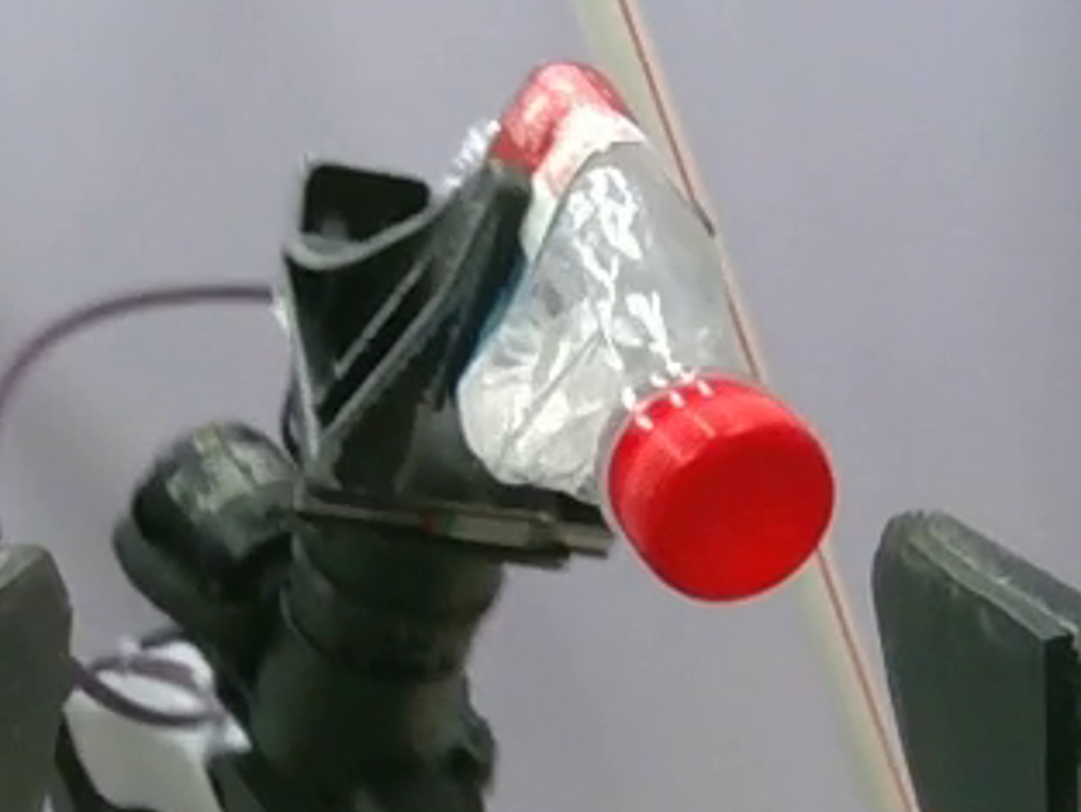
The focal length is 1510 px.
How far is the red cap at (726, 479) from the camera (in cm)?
21.5
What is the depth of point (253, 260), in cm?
74.1
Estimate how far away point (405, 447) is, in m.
0.338
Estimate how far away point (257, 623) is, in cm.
40.0
